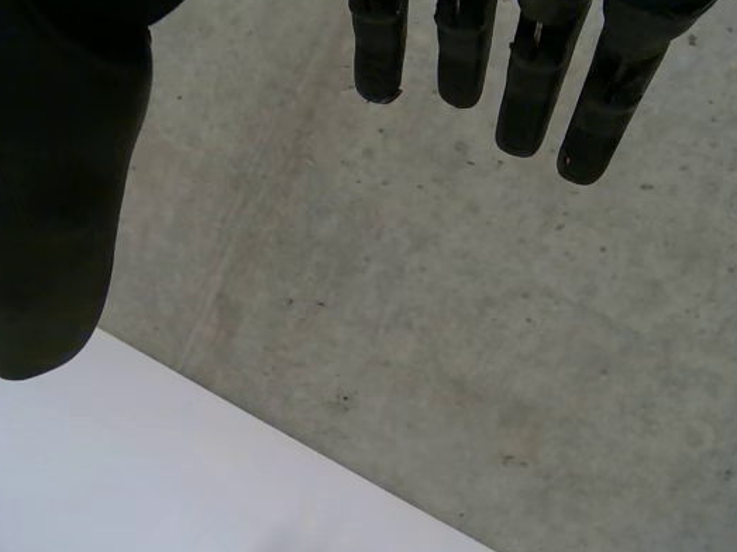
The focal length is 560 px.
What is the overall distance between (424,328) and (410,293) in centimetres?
4.4

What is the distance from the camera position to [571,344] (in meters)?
0.615

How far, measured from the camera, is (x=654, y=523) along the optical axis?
0.612m

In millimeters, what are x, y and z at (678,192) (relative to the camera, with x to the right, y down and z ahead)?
(321, -87, 580)

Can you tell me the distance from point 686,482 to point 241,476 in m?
0.480

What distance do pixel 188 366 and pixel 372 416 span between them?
248 millimetres

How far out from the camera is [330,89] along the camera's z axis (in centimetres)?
65.1

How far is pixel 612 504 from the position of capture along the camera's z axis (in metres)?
0.620

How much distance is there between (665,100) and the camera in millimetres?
575

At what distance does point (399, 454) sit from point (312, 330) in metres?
0.183

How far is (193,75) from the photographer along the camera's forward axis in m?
0.680

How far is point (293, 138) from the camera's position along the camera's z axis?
663mm

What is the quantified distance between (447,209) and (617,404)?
0.940 ft

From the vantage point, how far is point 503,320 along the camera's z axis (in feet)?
2.062

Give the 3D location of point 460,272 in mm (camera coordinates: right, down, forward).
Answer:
(104, -4, 636)

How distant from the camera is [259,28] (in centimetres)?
66.1

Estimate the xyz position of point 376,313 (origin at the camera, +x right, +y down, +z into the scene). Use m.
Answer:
(0.010, 0.044, 0.659)

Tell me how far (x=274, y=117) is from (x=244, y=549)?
46.9 centimetres
